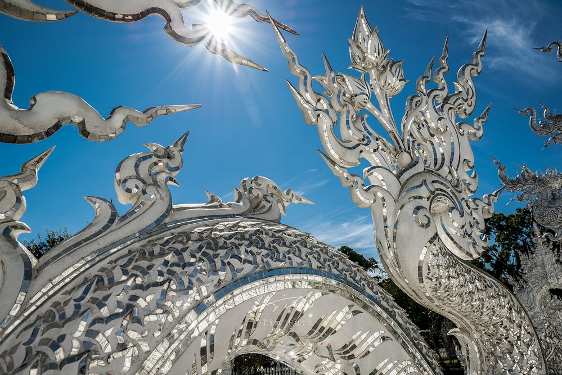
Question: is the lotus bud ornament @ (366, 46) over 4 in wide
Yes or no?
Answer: Yes.

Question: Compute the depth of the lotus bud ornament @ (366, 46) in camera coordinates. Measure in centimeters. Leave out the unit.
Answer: 301.6

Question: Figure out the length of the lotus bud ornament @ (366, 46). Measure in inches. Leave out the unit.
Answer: 15.0

